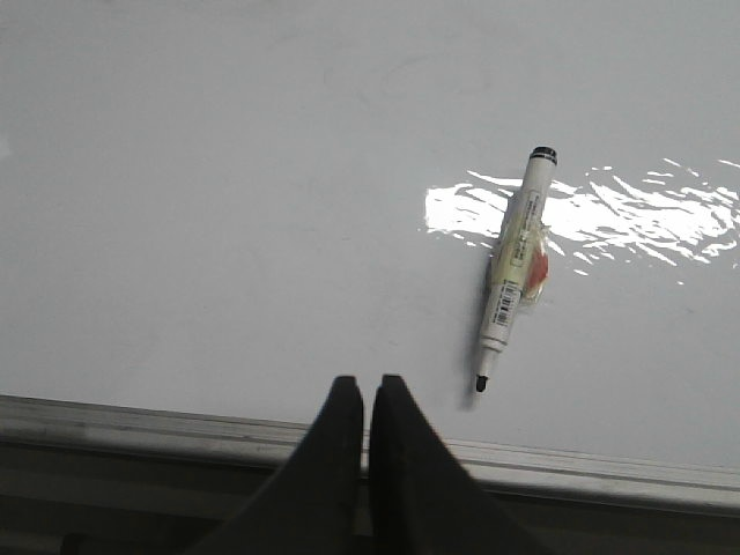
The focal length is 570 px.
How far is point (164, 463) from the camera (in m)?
0.282
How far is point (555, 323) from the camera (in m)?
0.314
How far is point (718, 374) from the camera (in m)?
0.307
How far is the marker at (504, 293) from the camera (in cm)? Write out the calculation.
Physical size ≈ 13.7 cm
Opposite edges: (480, 391), (540, 147)
Apparent size = sqrt((540 - 480)^2 + (391 - 147)^2) = 251 px
Distance = focal length * physical size / apparent size = 570 * 13.7 / 251 = 31.1 cm
